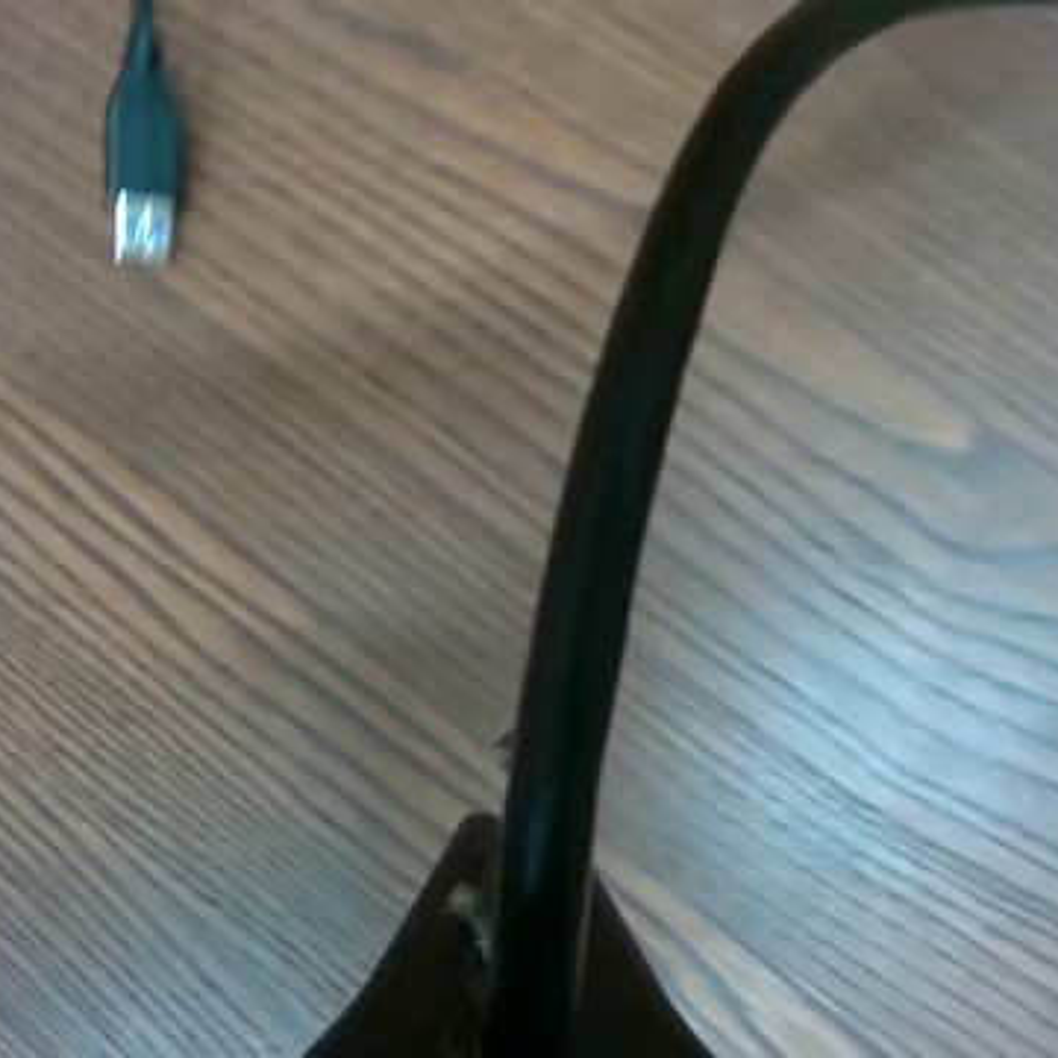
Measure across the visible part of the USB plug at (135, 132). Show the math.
Real size ~ 1.7 cm
Endpoints: (107, 132), (180, 132)
Size in the image = 180 - 107 = 73 px
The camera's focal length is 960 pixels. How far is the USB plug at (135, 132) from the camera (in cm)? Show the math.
Distance from the camera = focal length * real size / size in the image = 960 * 1.7 / 73 = 22.4 cm
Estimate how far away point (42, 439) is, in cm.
22.4
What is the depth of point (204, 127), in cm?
22.7
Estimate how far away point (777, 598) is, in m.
0.210
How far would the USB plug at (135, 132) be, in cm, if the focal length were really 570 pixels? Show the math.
Distance from the camera = focal length * real size / size in the image = 570 * 1.7 / 73 = 13.3 cm
